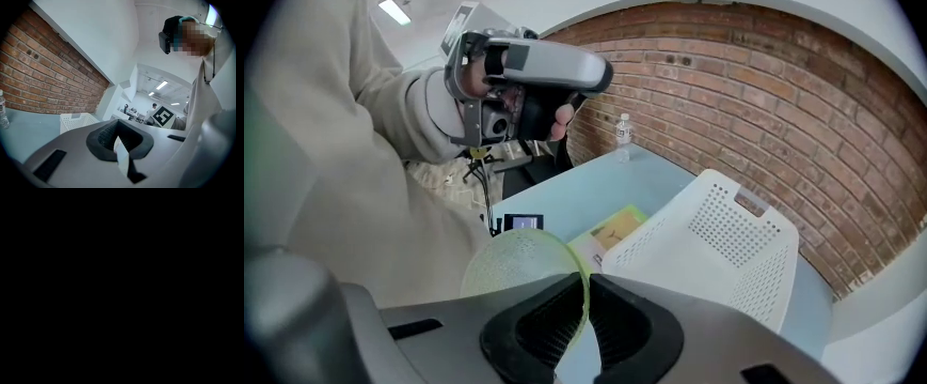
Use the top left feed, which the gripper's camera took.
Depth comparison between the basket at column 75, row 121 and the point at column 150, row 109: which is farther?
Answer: The point at column 150, row 109
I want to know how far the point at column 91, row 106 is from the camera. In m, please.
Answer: 0.890 meters
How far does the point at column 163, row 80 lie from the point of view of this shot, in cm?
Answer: 256.0 centimeters
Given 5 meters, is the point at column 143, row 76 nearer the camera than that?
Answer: Yep
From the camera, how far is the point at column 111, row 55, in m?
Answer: 0.650 meters
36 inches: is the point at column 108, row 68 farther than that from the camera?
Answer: Nope
